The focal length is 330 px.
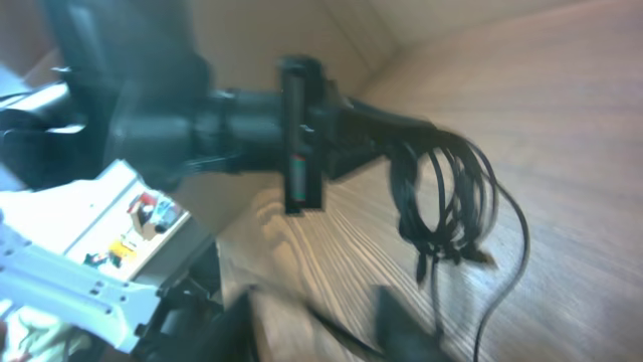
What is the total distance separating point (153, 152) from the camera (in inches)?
7.89

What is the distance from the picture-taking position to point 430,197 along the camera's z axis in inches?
17.57

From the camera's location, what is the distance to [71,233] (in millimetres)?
2133

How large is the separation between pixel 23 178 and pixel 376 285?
0.354 metres

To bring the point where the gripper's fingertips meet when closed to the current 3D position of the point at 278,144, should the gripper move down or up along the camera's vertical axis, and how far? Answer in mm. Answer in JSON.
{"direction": "up", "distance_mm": 57}

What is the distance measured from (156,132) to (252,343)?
0.410 meters

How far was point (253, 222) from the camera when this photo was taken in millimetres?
825

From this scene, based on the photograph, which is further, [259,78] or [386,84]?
[259,78]

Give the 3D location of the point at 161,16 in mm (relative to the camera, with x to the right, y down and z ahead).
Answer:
(-84, -88, 173)

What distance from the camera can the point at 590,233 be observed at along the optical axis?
0.909 ft

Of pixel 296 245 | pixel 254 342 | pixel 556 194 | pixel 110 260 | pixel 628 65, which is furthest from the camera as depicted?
pixel 110 260

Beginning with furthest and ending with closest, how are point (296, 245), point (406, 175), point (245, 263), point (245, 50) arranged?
point (245, 50) > point (245, 263) > point (296, 245) > point (406, 175)

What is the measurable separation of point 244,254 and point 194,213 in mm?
268

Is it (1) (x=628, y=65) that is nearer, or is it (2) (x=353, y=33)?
(1) (x=628, y=65)

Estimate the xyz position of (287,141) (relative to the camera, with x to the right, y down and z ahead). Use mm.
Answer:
(-18, -23, 194)

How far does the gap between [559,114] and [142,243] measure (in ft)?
7.043

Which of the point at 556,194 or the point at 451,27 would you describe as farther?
the point at 451,27

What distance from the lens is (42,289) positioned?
1.079 ft

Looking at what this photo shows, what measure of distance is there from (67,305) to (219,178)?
59.5cm

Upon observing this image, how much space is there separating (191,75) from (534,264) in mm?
320

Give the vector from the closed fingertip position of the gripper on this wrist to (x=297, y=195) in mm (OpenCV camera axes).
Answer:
(-13, -25, 112)

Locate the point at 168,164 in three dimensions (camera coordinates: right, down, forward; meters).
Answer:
(-0.095, -0.010, 0.206)

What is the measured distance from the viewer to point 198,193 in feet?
2.971

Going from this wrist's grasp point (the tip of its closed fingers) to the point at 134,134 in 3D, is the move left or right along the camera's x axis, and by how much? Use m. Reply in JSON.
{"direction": "left", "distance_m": 0.111}

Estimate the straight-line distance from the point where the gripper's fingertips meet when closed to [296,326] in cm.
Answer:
39.9

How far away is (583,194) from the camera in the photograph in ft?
0.995

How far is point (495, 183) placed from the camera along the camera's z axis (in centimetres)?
38.3
